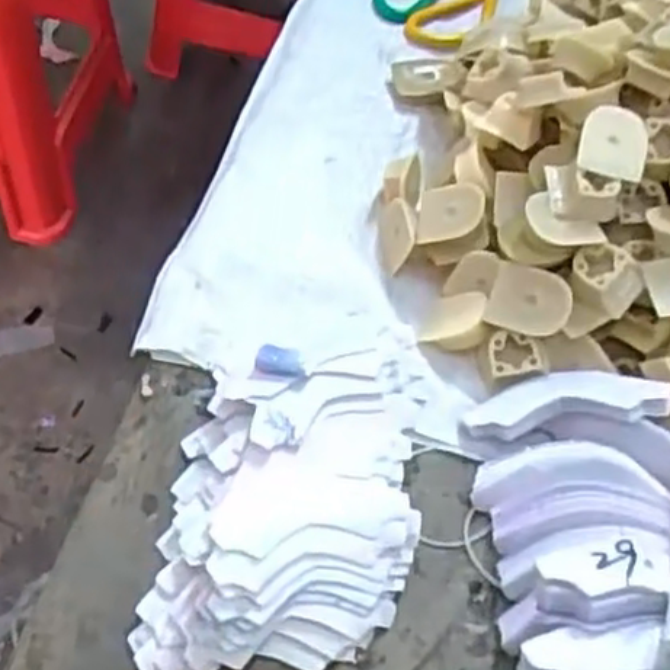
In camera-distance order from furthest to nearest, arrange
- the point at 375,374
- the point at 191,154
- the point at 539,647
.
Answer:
the point at 191,154, the point at 375,374, the point at 539,647

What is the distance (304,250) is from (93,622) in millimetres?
295

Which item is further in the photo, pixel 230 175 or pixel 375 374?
pixel 230 175

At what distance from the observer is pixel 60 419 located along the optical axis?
53.01 inches

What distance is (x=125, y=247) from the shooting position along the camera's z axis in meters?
1.497

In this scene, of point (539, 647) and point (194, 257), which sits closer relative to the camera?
point (539, 647)

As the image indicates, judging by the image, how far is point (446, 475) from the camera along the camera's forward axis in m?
0.619

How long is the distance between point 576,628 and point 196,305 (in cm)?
30.8

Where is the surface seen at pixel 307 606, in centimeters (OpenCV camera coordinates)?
(-1.6, 14.9, 53.9)

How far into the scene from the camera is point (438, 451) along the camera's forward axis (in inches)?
24.54

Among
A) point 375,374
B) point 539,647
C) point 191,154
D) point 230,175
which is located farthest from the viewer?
point 191,154

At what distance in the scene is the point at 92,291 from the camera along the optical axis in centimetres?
146.0

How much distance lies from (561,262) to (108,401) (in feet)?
2.965

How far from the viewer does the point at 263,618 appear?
52.5cm

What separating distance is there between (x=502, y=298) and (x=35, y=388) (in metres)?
0.930

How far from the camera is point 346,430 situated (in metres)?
0.595

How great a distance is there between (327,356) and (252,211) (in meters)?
0.156

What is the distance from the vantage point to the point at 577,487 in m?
0.578

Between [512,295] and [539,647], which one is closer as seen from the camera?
[539,647]

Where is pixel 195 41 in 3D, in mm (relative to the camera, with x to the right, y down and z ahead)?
(-252, -531, 1701)

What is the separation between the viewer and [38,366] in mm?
1389

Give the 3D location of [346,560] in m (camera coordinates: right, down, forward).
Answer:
(0.005, 0.126, 0.551)

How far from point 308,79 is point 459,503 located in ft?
1.270
